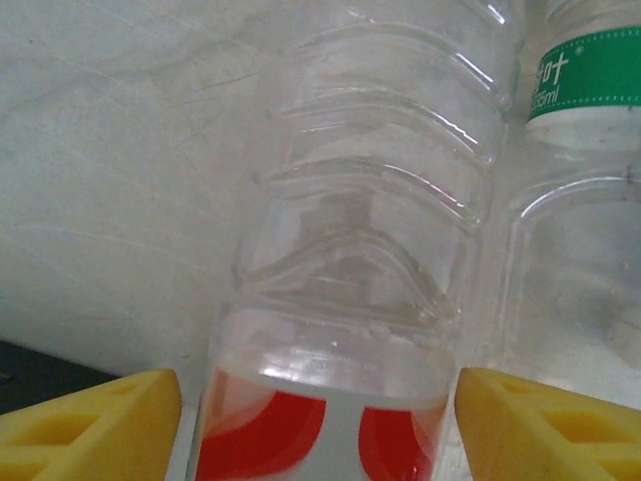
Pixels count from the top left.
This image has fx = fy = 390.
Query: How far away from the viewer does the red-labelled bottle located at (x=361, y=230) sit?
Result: 5.4in or so.
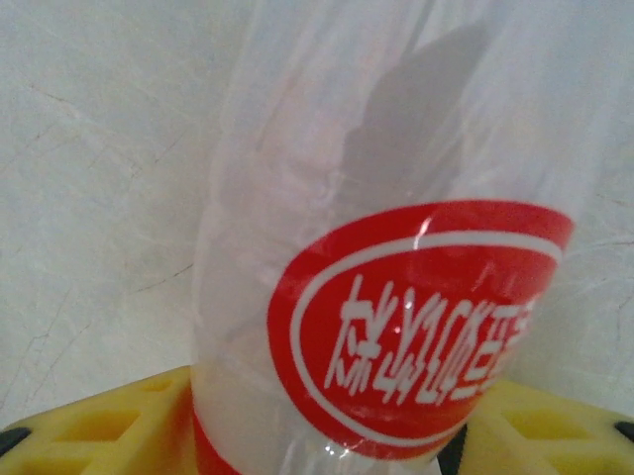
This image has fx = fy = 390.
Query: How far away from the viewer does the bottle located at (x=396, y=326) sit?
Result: 2.2in or so.
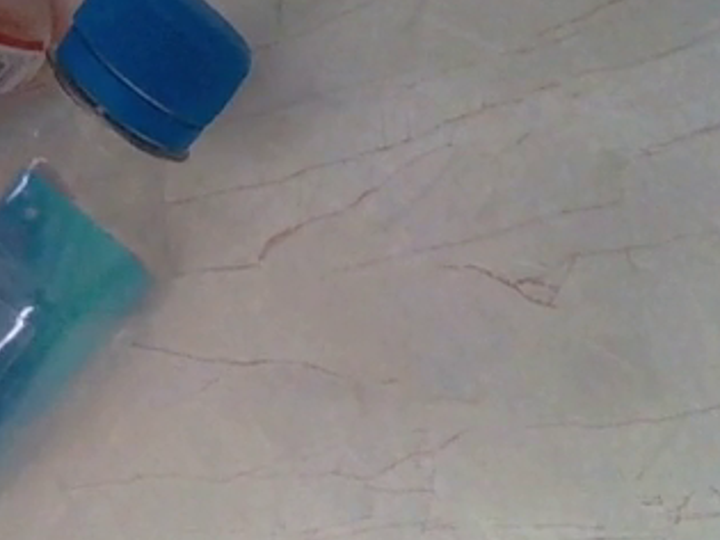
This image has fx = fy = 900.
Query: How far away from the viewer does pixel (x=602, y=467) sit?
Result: 7.0in or so.
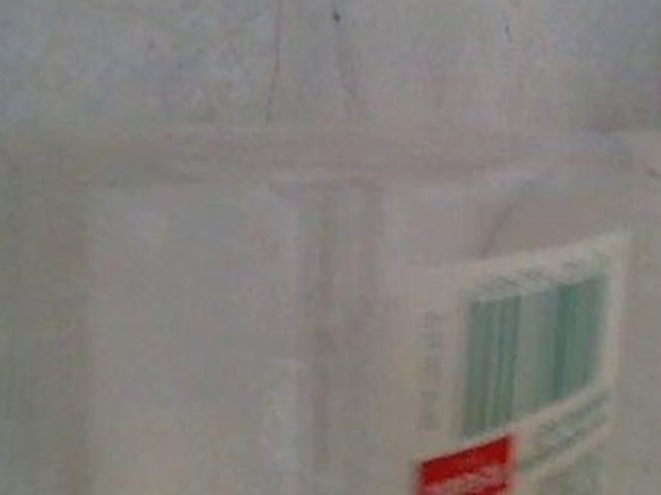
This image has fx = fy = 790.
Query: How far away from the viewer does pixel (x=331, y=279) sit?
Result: 5.7in or so.
